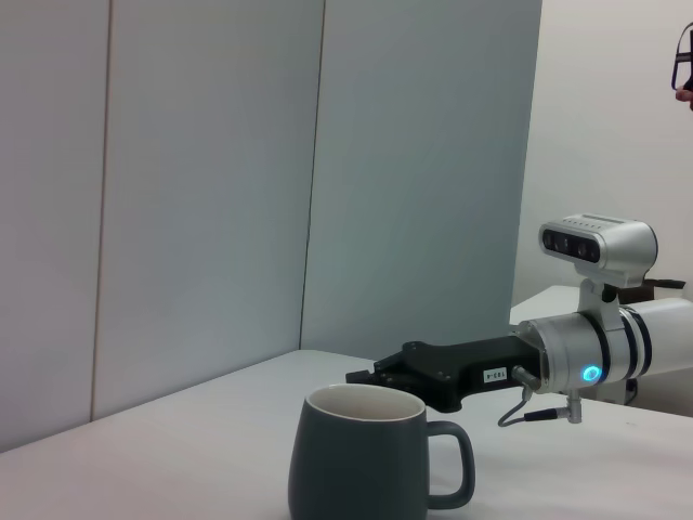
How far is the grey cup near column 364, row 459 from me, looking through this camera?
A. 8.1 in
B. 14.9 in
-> B.
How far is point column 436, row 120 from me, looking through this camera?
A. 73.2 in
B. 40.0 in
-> B.
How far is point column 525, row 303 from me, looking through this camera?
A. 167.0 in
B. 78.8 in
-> B.
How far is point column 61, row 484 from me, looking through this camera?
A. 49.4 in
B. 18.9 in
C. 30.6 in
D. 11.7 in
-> B.
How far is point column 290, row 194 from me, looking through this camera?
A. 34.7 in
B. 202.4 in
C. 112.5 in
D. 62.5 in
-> A.
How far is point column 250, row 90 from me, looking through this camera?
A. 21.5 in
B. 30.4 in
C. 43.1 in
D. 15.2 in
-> B.
